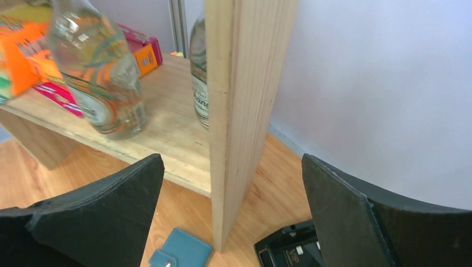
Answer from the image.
Q: How far are the gripper fingertips from the card holder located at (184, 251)?
A: Around 12.2 inches to the card holder.
